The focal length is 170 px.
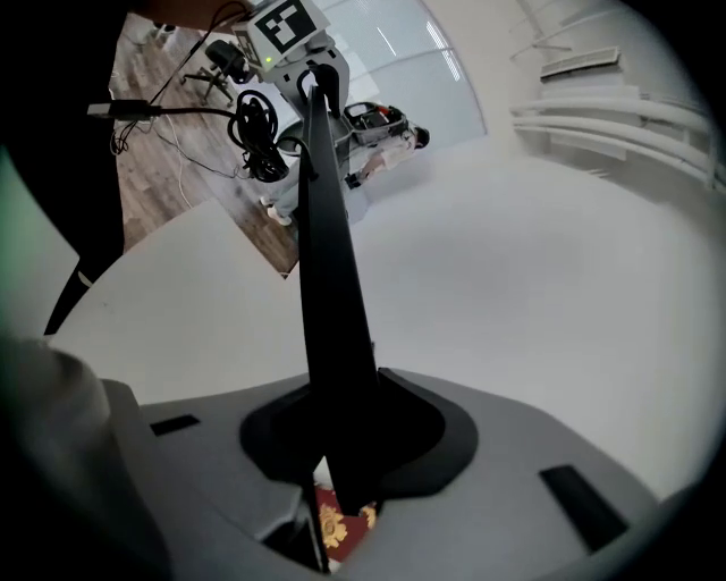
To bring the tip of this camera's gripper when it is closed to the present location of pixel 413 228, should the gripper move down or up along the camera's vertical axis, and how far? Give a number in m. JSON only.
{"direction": "up", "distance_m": 0.399}

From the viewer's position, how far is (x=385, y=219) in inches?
50.14

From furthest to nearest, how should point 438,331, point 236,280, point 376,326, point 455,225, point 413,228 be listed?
point 413,228, point 455,225, point 376,326, point 438,331, point 236,280

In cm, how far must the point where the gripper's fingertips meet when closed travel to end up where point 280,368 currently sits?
45.2

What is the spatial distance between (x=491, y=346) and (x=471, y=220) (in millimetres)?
682

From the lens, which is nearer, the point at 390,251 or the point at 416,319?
the point at 416,319

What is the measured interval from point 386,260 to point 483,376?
66.0 centimetres

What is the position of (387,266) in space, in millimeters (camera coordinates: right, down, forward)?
(113, -99, 825)

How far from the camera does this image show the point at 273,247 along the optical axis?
67.23 inches

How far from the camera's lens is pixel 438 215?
0.97 m

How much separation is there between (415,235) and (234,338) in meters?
0.92

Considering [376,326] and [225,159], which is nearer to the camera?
[376,326]

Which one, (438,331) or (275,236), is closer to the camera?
(438,331)

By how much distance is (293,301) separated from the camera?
1.857 ft

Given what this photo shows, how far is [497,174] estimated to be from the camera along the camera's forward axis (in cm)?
104.9

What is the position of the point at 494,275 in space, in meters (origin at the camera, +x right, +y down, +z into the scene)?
(0.445, -0.038, 0.504)

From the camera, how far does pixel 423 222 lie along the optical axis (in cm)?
96.7

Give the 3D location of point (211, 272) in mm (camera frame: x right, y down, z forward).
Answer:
(-363, -32, 328)

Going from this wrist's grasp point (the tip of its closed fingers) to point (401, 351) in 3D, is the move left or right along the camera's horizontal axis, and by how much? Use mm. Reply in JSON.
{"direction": "right", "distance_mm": 117}

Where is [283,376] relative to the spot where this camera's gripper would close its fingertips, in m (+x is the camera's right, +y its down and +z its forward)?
(-0.230, 0.210, 0.334)

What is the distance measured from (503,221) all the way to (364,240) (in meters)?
0.83

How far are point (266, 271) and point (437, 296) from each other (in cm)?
56.6

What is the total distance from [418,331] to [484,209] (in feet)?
2.68

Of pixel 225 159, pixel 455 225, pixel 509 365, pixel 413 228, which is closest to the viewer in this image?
pixel 509 365

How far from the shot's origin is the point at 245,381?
1.104 feet

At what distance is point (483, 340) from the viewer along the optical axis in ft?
1.27

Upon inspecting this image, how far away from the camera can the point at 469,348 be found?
394mm
